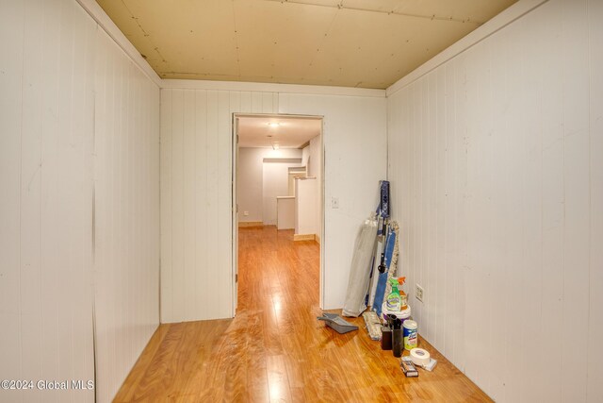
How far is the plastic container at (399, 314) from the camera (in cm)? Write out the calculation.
Edges: (381, 312), (411, 312)
True size ≈ 25.2 cm
Size in the image = 411 - 381 = 30 px
Focal length ≈ 280 px
Distance from the camera = focal length * true size / size in the image = 280 * 25.2 / 30 = 235.2 cm
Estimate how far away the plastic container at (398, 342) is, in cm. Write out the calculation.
Edges: (397, 328), (397, 357)
True size ≈ 22.6 cm
Size in the image = 357 - 328 = 29 px
Distance from the camera = focal length * true size / size in the image = 280 * 22.6 / 29 = 218.2 cm
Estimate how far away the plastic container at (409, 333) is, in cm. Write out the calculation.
Edges: (409, 319), (409, 351)
True size ≈ 26.0 cm
Size in the image = 351 - 319 = 32 px
Distance from the camera = focal length * true size / size in the image = 280 * 26.0 / 32 = 227.5 cm
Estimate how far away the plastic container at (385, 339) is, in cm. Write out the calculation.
Edges: (386, 326), (386, 350)
True size ≈ 19.6 cm
Size in the image = 350 - 326 = 24 px
Distance from the camera = focal length * true size / size in the image = 280 * 19.6 / 24 = 228.7 cm
